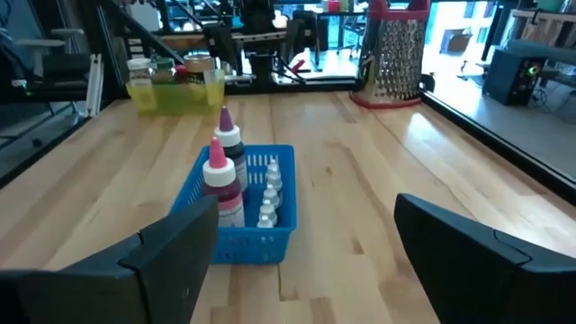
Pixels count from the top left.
the blue basket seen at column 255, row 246 target offset from fingertips: 3.8 centimeters left, 10.3 centimeters down, 11.8 centimeters forward
the white cap seen at column 229, row 138 fingertip range: 21.4 centimeters
